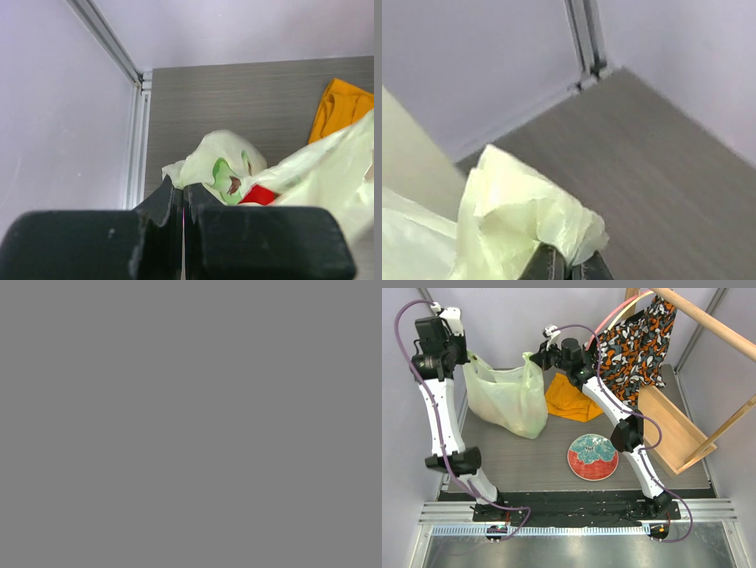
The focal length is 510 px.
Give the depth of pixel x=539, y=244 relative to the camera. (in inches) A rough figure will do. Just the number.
5
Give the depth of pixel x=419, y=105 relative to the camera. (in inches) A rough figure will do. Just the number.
24
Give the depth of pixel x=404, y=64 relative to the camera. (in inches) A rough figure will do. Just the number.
22
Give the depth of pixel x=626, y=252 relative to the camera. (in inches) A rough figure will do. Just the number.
18
